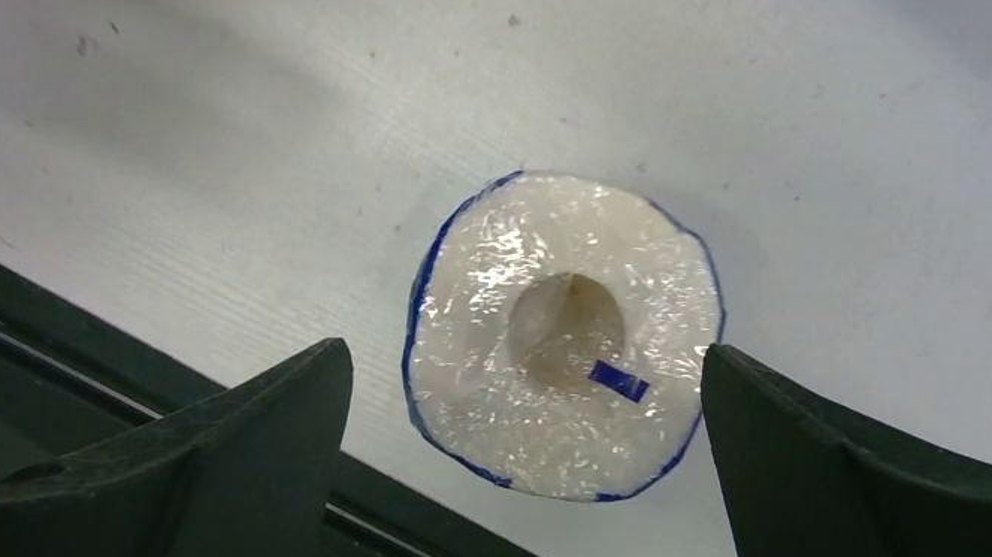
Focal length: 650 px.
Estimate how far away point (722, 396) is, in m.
0.132
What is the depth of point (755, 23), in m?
0.324
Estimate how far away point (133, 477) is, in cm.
7.1
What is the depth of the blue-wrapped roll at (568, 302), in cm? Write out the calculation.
Physical size ≈ 10.2 cm
Edge pixels: (521, 490), (599, 183)
Size in pixels = √((599 − 521)² + (490 − 183)²) = 317 px
Depth = focal length × physical size / size in pixels = 650 × 10.2 / 317 = 20.9 cm
